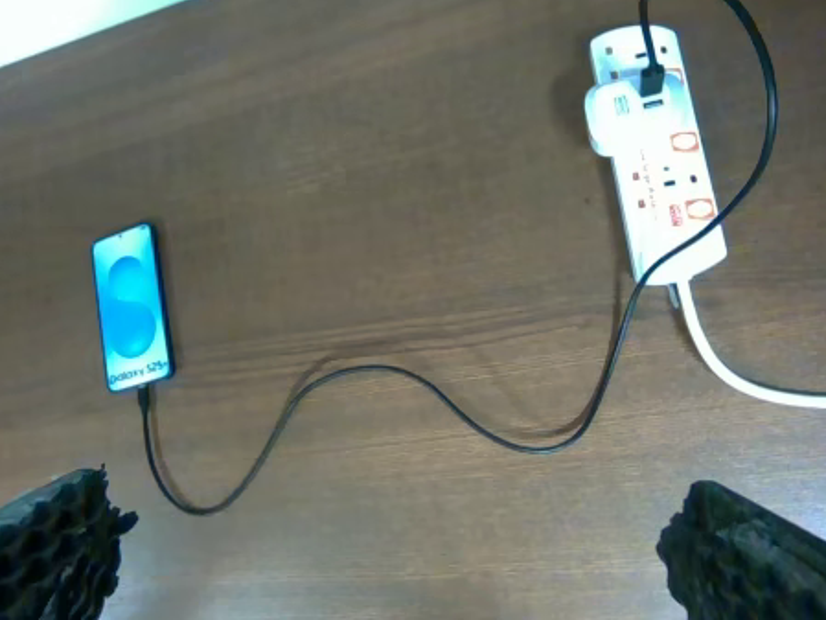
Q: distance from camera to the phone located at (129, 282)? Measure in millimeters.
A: 589 millimeters.
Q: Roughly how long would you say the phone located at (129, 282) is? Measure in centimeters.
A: 15.5 centimeters.
